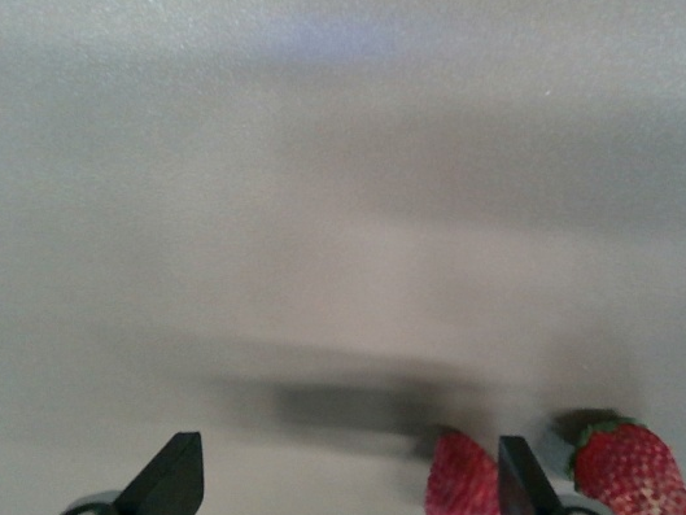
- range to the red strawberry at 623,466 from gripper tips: 8 centimeters
